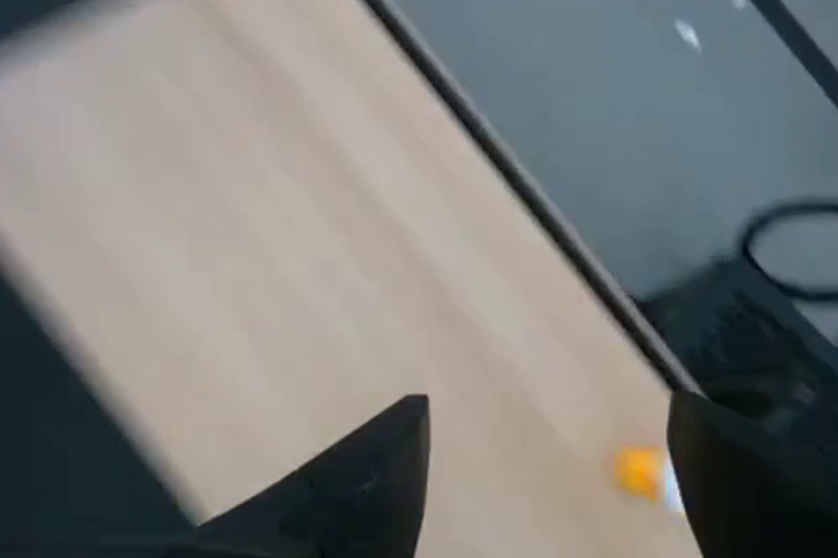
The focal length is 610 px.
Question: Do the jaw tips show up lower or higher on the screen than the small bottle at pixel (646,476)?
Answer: higher

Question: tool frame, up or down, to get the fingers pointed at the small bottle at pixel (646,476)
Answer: down

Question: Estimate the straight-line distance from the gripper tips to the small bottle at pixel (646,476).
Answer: approximately 18.4cm

